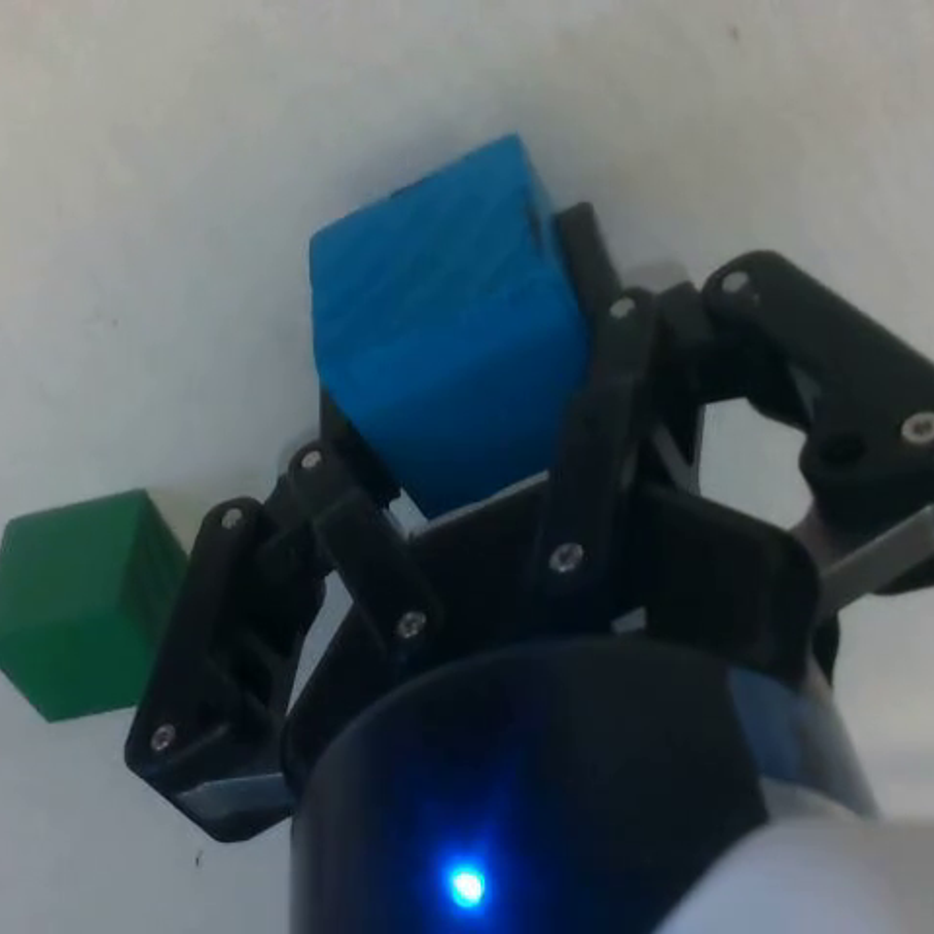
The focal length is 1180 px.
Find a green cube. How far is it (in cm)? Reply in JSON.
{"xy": [84, 582], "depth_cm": 35.9}
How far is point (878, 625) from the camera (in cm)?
41.8
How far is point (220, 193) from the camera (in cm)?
30.5
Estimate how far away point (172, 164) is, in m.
0.300
